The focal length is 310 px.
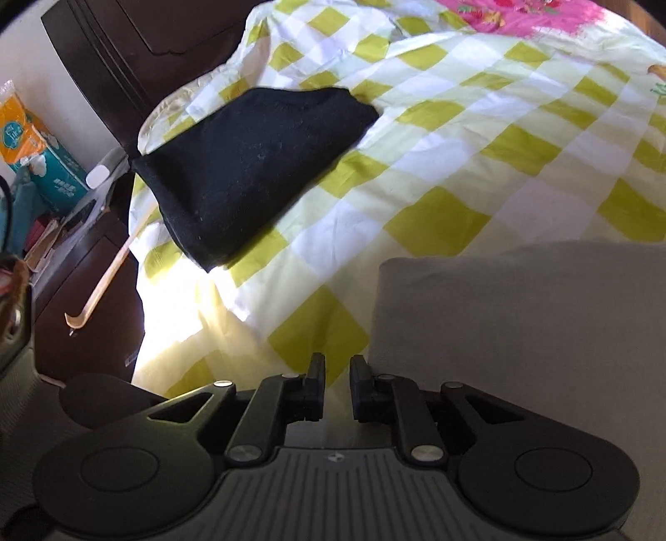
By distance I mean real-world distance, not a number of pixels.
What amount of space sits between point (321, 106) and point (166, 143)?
199 millimetres

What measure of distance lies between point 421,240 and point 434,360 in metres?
0.094

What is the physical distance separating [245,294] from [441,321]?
0.159m

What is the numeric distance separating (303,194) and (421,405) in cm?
24.4

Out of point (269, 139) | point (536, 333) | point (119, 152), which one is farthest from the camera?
point (119, 152)

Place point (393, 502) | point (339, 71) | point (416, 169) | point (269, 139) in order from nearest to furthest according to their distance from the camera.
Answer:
point (393, 502) → point (416, 169) → point (269, 139) → point (339, 71)

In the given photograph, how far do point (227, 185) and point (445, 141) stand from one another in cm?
20.0

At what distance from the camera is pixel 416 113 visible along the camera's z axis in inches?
11.10

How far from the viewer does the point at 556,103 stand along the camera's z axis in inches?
8.89

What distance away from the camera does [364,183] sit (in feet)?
0.840

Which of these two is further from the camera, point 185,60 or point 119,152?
point 119,152

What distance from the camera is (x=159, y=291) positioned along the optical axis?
27.7 centimetres

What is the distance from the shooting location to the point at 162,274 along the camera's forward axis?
11.29 inches

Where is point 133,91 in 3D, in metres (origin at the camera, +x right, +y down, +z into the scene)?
(-0.475, -0.466, 0.501)

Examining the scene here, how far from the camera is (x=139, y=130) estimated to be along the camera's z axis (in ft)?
1.863

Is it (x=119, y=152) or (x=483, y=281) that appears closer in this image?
(x=483, y=281)

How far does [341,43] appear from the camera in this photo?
0.400 metres

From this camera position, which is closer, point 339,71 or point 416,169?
point 416,169

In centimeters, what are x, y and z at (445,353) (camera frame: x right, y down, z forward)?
(5.0, 2.9, 13.3)

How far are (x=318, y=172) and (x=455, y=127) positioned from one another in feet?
0.455

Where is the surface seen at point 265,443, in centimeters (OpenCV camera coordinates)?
(-1.5, 3.2, 5.8)

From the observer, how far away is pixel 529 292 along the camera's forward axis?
0.129 metres

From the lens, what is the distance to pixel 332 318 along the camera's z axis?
0.204 meters
